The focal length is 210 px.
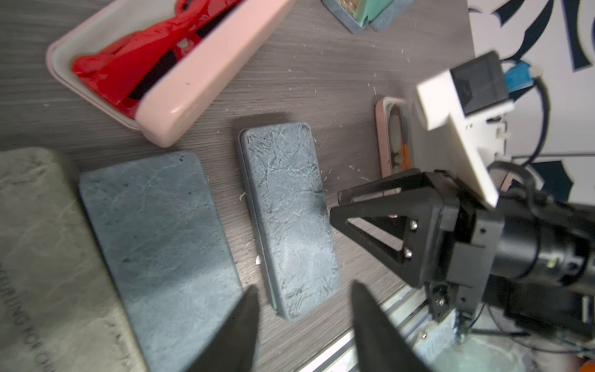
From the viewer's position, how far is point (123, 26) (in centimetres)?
15.5

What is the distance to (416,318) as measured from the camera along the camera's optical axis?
0.314 m

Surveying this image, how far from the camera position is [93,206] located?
0.116 metres

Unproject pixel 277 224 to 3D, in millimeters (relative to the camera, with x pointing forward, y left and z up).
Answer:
(173, 20, -35)

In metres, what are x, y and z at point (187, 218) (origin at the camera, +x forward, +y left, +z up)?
(0.140, 0.077, -0.024)

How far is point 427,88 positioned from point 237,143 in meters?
0.150

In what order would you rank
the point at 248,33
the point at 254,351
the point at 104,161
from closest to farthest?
1. the point at 254,351
2. the point at 248,33
3. the point at 104,161

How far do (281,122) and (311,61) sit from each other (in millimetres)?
84

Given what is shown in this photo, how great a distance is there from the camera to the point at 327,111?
25.3 cm

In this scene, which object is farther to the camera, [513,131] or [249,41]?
[513,131]

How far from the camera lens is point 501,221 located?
11.3 cm

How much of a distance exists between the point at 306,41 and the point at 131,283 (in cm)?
26.4

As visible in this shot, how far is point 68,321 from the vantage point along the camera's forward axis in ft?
0.354

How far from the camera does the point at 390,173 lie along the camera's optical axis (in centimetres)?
28.7

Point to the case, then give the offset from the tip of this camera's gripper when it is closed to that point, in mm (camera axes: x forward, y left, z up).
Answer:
(289, 219), offset (85, 10, 19)

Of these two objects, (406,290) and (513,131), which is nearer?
(406,290)

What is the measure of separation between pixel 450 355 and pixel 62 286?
0.495m

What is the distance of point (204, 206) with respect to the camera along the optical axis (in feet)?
0.480
